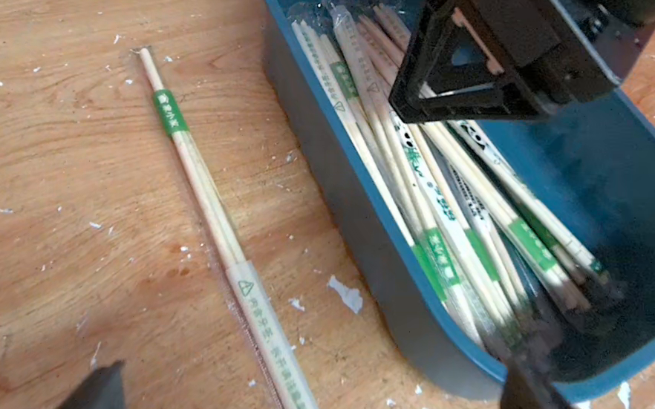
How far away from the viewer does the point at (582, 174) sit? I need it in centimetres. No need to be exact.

The range from the camera to the point at (582, 174) is 30 centimetres.

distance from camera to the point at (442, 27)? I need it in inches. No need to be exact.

The estimated depth of the point at (442, 27) from the camera is 8 inches.

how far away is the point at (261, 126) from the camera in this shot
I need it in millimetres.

From the lens, the point at (261, 126) is about 276 millimetres away.

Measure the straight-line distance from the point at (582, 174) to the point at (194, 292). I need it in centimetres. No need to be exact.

Between the point at (582, 174) and the point at (194, 292), the distance is 22 centimetres.

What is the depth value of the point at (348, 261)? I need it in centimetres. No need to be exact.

The range from the camera to the point at (348, 261) is 25 centimetres.

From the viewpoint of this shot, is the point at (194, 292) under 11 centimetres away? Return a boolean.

False

